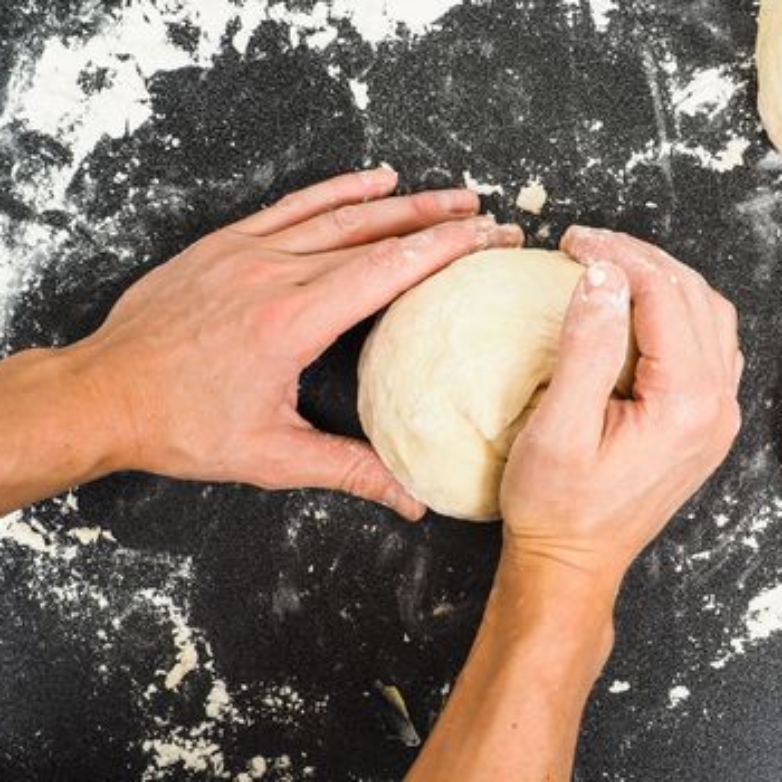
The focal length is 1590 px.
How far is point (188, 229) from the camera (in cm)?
78.6
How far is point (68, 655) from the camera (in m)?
0.792
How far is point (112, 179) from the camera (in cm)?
78.9
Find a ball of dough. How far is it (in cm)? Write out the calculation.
Pixel: (463, 374)
Edges: (409, 490), (521, 251)
Apparent size = sqrt((521 - 409)^2 + (490 - 251)^2) = 264 px
True size ≈ 11.3 cm
Distance from the camera = focal length * true size / apparent size = 1590 * 11.3 / 264 = 68.1 cm
